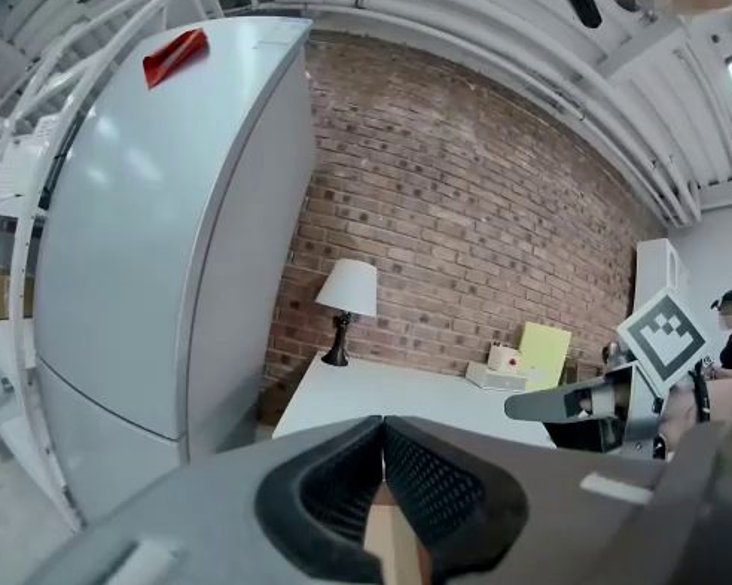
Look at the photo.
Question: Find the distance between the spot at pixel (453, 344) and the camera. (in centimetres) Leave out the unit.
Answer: 93.0

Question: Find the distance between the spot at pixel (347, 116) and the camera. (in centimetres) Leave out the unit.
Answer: 91.9

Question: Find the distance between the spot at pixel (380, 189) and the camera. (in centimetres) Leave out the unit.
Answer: 92.1

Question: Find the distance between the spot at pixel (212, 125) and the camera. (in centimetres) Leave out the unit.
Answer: 28.2

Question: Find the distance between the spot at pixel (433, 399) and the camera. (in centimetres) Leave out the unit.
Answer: 61.3

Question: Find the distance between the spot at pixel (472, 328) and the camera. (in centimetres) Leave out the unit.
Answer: 94.1

